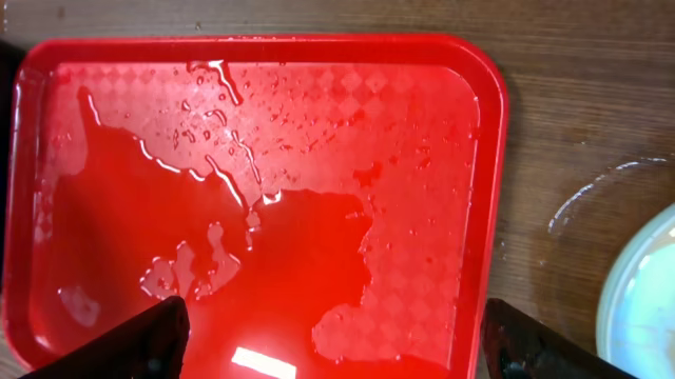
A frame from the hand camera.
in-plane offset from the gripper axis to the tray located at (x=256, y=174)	5.9 centimeters left; 2.6 centimeters down
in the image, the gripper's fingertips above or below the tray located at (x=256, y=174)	below
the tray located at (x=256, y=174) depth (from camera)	25.6 centimeters
